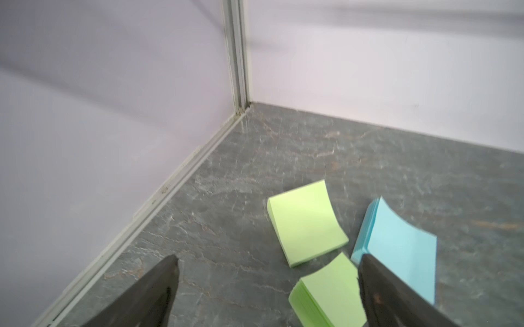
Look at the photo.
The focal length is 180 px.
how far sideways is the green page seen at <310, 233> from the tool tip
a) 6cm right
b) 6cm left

a) 6cm right

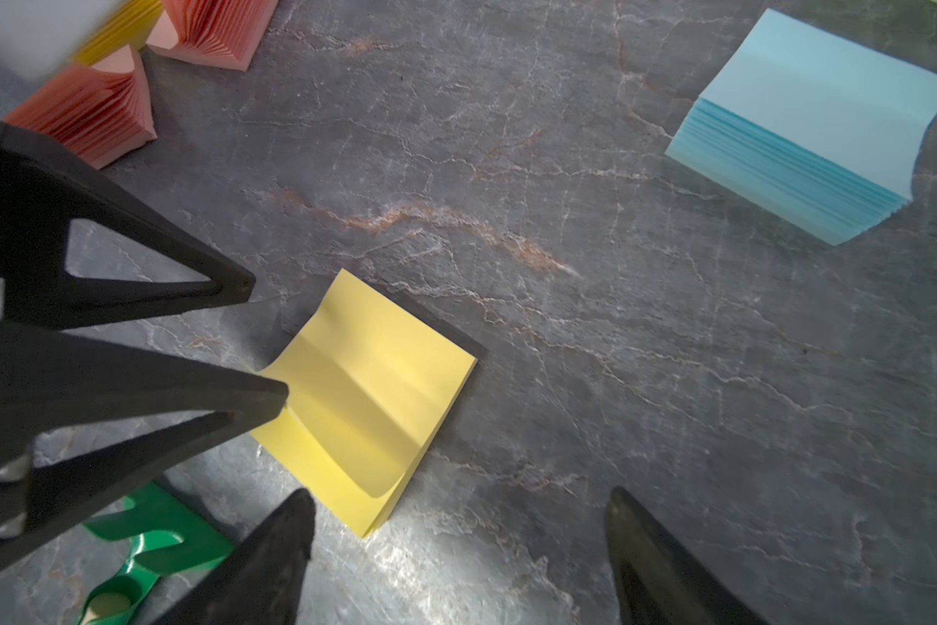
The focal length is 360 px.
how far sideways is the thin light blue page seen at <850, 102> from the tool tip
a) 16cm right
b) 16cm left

a) 16cm right

